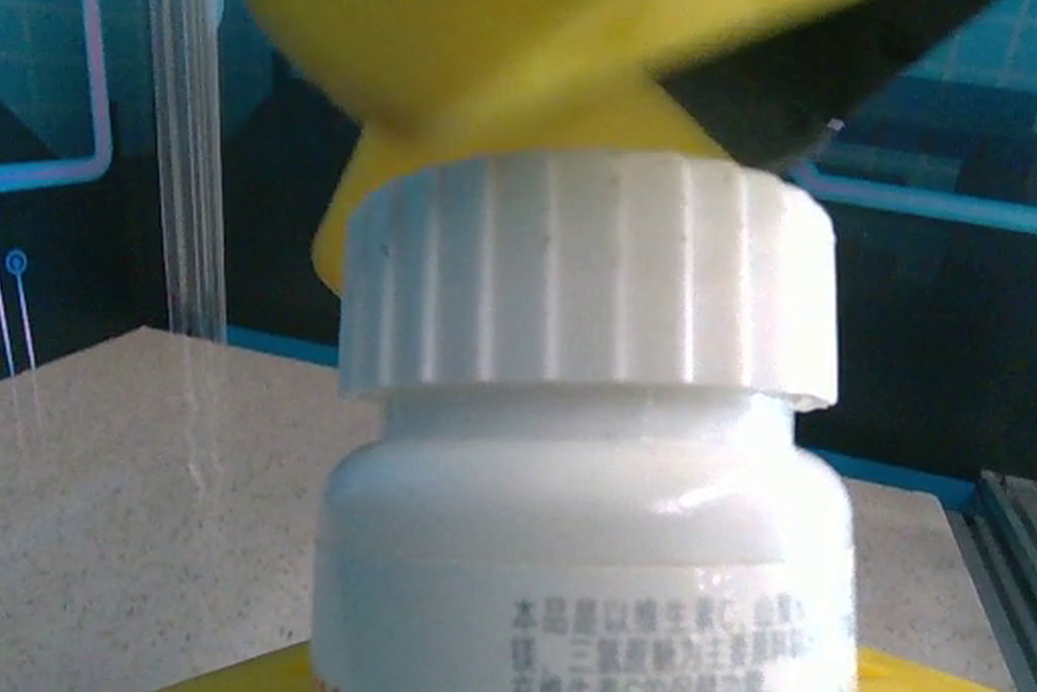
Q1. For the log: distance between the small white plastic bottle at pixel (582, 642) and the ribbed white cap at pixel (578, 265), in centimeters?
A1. 2.3 centimeters

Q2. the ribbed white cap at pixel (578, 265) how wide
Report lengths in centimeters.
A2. 1.5 centimeters

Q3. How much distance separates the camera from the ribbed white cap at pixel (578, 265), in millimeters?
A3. 49 millimeters

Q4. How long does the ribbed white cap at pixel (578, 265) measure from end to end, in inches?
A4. 1.5 inches

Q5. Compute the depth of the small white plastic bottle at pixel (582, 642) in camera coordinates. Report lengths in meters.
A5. 0.045 meters

